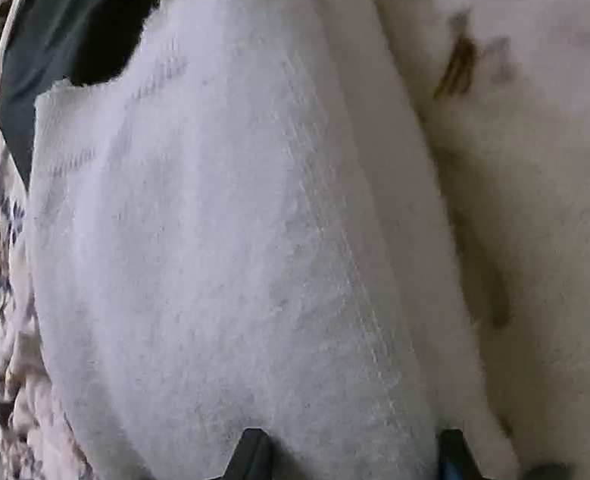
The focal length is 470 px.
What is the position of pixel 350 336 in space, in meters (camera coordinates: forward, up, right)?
(0.110, -0.023, 0.013)

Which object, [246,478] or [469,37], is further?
[469,37]

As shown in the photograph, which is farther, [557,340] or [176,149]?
[176,149]

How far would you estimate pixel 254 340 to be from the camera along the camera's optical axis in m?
0.127

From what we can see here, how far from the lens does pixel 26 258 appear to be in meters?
0.507

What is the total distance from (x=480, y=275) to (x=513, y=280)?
12 millimetres

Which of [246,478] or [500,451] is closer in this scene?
[246,478]

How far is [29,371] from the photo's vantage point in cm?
51.6

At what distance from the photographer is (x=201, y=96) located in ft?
0.499

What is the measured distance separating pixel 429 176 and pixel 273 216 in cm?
5.3

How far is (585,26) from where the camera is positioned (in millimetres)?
117

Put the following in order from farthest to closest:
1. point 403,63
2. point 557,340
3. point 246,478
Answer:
1. point 403,63
2. point 557,340
3. point 246,478

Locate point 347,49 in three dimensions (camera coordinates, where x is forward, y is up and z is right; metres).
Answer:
(0.143, 0.063, 0.015)

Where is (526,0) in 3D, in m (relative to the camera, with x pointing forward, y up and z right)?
(0.131, 0.086, 0.074)

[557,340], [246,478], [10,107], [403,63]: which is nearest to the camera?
[246,478]

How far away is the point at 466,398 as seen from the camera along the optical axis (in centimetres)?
12.2

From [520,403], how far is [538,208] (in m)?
0.063

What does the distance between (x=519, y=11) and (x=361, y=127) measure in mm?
72

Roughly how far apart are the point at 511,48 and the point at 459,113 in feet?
0.098

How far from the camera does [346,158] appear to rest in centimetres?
11.9

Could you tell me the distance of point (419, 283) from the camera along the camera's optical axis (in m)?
0.126

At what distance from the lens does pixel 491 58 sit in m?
0.140

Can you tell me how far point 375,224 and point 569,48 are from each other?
8.8 cm
